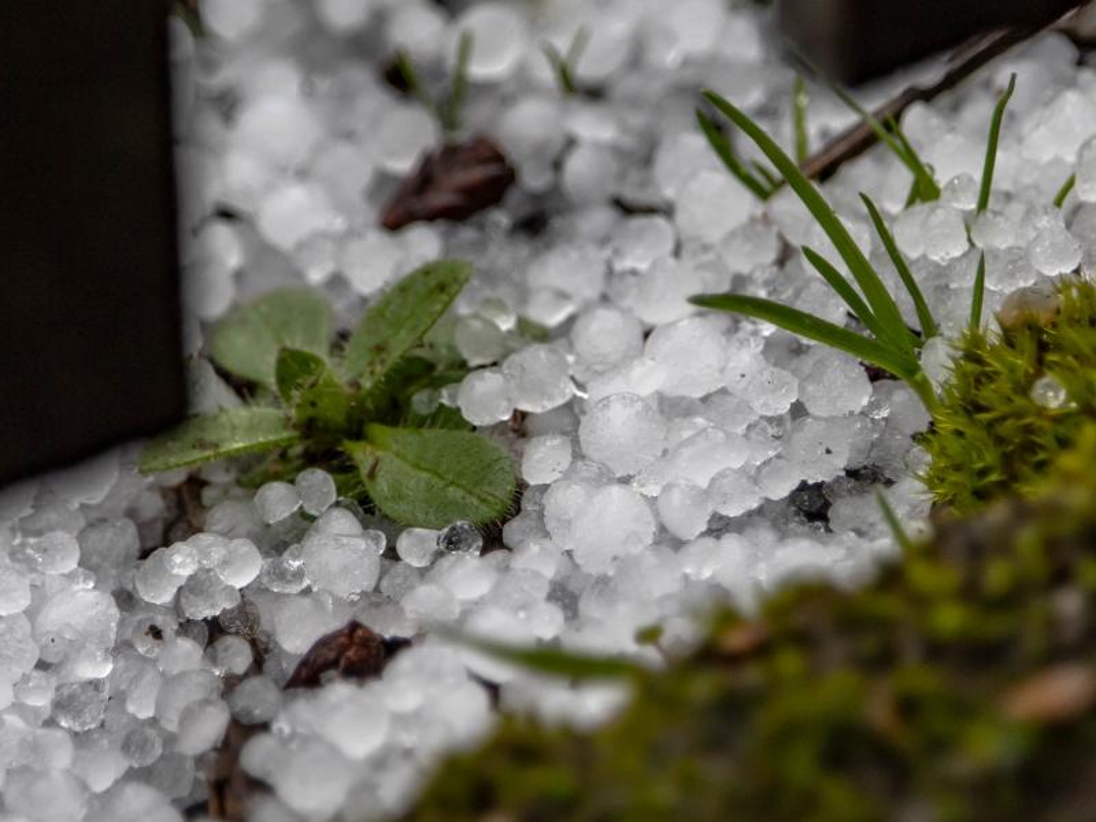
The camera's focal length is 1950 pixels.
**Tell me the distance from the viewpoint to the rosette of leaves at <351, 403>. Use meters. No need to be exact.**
0.20 metres

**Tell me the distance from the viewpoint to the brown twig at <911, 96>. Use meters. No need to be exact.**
0.22 metres

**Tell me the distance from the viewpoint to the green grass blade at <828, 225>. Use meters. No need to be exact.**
0.19 metres

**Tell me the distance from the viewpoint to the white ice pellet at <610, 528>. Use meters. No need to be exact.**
0.18 metres

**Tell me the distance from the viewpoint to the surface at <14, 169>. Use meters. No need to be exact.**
0.18 metres

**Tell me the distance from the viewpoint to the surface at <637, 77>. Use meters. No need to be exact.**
0.25 metres

